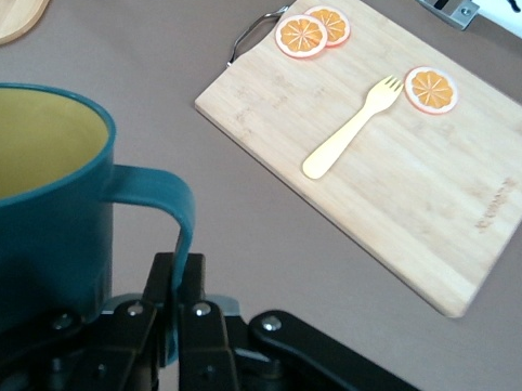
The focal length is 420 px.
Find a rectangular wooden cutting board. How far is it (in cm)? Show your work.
Pixel: (431, 191)
Endpoints: (270, 32), (513, 233)
Span in pixels = sqrt((513 - 270)^2 + (233 - 32)^2) = 315 px
Actual span: about 32.5 cm
Distance from the camera = focal length * actual span / span in pixels = 420 * 32.5 / 315 = 43.3 cm
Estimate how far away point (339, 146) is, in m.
0.436
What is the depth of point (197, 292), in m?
0.131
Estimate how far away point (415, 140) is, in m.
0.444
